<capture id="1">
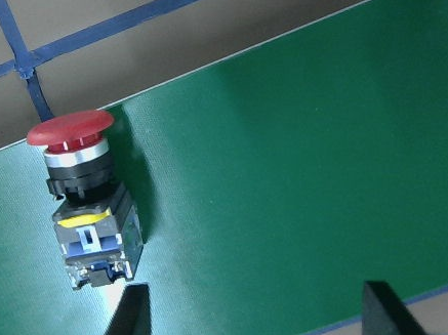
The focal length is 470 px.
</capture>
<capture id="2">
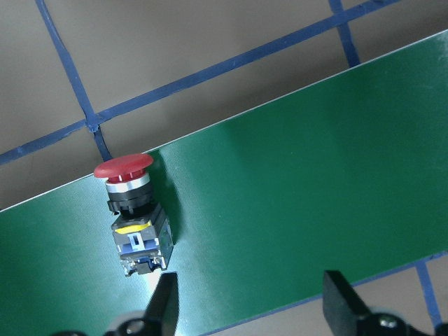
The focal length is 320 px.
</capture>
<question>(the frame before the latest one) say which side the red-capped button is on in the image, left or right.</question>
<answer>left</answer>
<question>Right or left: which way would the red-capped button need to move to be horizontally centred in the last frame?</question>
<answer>right</answer>
